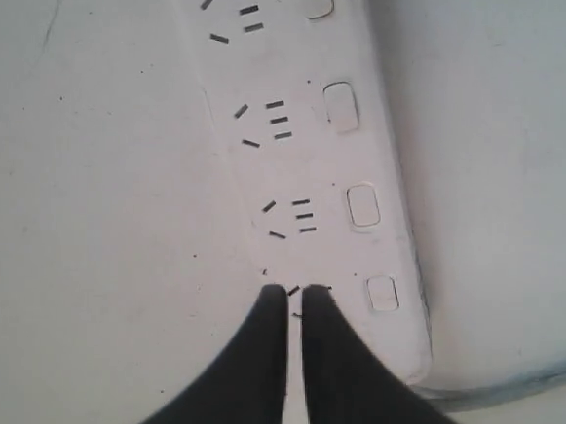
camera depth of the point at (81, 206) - 0.27 meters.
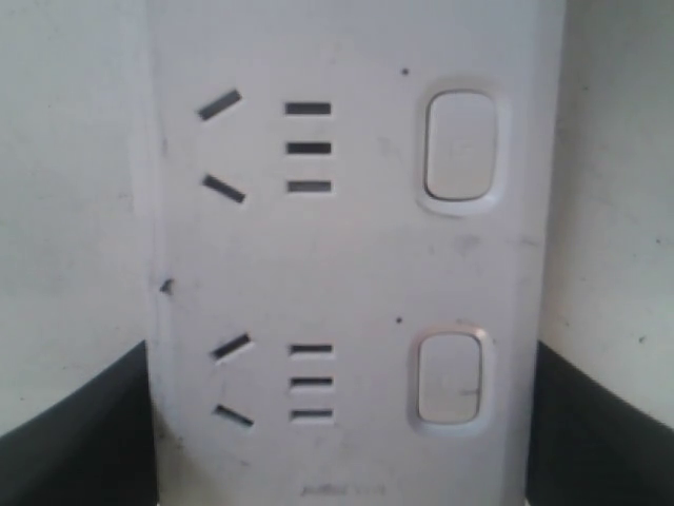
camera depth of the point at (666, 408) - 0.11 meters.
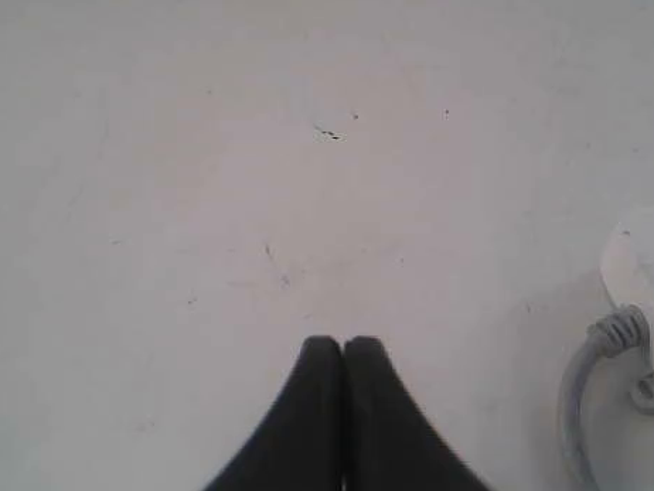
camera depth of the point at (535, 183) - 0.28 meters.
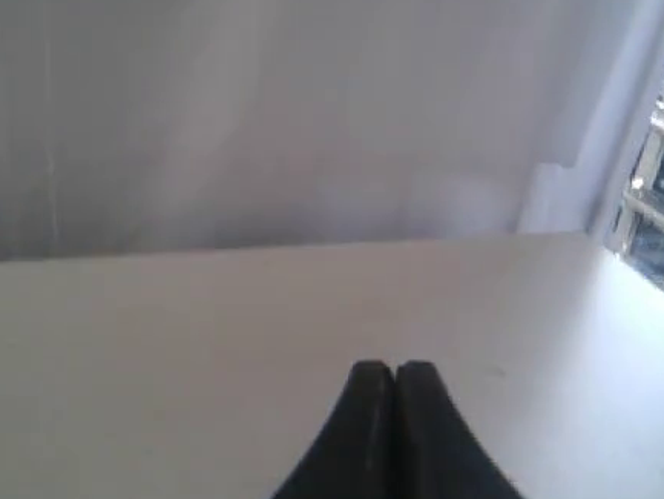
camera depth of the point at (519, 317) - 0.88 meters.
